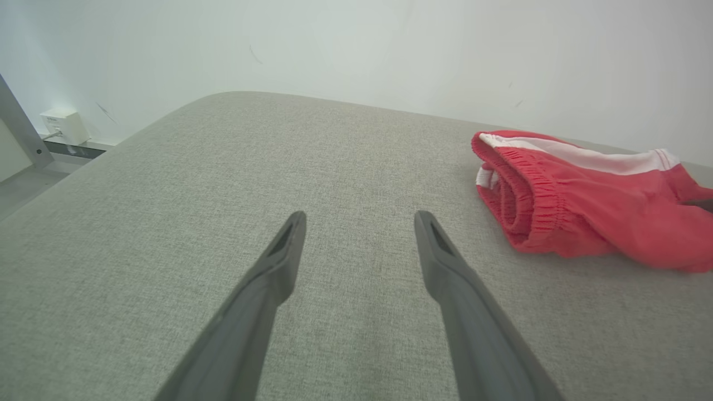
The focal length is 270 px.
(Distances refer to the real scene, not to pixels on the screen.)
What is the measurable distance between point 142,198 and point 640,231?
1.273 feet

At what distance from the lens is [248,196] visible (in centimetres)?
23.4

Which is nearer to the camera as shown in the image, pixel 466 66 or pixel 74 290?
pixel 74 290

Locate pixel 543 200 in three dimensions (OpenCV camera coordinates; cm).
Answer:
(12.3, -0.8, 17.5)

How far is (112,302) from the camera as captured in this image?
0.535 ft

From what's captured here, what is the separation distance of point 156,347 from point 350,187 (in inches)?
7.04

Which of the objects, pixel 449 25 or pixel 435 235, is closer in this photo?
pixel 435 235

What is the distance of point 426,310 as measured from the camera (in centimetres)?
17.3

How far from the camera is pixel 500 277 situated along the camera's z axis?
193 mm

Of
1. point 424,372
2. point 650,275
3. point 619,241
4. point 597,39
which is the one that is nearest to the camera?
point 424,372

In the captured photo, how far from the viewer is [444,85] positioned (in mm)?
573

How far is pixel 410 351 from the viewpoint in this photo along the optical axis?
0.516 ft

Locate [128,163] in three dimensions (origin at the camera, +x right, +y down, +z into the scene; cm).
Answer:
(-23.6, -5.0, 27.0)

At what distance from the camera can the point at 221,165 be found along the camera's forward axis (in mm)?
267

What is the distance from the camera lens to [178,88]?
2.124 ft

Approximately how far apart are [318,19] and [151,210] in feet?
1.634

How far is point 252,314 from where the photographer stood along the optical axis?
67mm

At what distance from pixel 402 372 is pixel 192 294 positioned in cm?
13.9

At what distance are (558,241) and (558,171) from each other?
0.173 ft

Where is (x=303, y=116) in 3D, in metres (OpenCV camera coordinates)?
(-0.073, -0.133, 0.371)

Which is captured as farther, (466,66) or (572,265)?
(466,66)

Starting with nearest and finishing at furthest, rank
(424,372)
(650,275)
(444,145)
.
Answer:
(424,372) → (650,275) → (444,145)

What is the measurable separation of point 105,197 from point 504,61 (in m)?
0.666
